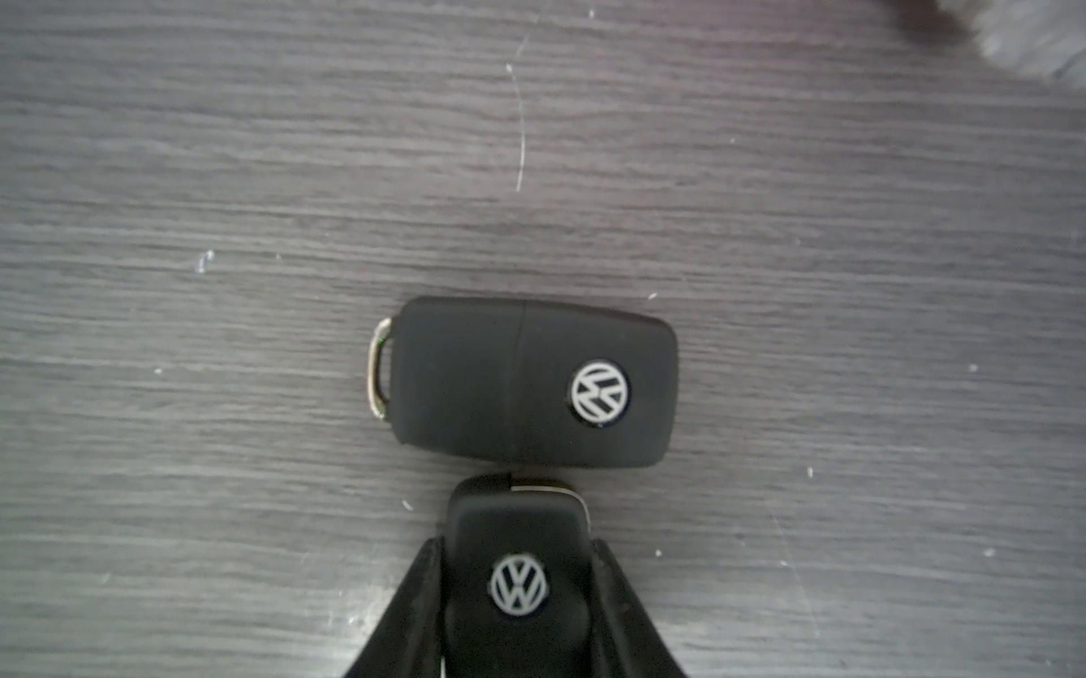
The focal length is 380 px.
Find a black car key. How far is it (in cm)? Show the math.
Location: (518, 591)
Opposite edges: (443, 576), (590, 577)
Span in pixels = √((590 − 443)² + (577 − 576)²) = 147 px
Physical span ≈ 3.1 cm
Distance from the camera = focal length × physical span ÷ span in pixels = 380 × 3.1 ÷ 147 = 8.0 cm
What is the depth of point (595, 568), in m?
0.081
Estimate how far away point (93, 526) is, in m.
0.095
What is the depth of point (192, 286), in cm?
9.3
